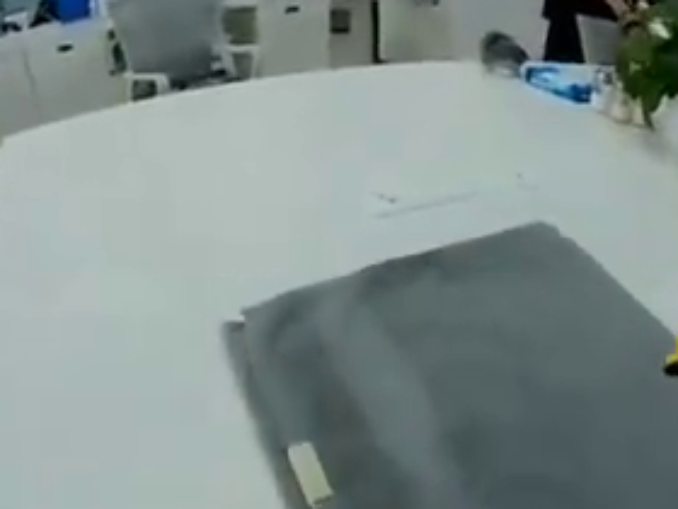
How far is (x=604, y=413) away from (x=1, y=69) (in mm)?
2776

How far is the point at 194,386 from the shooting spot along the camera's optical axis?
35.0cm

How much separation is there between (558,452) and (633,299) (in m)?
0.224

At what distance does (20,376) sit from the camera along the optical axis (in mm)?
345

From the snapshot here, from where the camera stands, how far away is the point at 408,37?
3615mm

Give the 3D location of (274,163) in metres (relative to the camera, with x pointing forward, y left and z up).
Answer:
(0.670, 0.083, 0.121)

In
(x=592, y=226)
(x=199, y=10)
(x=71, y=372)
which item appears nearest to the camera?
(x=71, y=372)

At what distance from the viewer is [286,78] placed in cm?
104.2

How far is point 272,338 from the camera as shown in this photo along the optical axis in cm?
39.2

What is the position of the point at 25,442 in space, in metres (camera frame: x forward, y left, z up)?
(0.295, 0.219, -0.128)

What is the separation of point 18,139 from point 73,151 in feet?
0.678

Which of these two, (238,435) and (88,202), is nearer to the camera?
(238,435)

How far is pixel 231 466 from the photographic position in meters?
0.295

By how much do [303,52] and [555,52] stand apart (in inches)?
56.24

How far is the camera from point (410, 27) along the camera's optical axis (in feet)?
11.661

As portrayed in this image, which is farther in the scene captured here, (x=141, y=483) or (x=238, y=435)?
(x=238, y=435)

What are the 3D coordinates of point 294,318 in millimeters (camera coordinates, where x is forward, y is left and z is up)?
(412, 36, -52)

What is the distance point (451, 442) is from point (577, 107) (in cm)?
92.8

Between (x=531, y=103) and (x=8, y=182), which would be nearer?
(x=8, y=182)

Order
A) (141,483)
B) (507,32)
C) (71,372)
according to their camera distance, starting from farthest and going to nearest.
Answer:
(507,32), (71,372), (141,483)

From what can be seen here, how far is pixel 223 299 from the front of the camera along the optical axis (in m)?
0.434

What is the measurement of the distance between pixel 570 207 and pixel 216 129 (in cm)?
53.3

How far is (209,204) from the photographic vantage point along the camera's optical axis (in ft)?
1.889
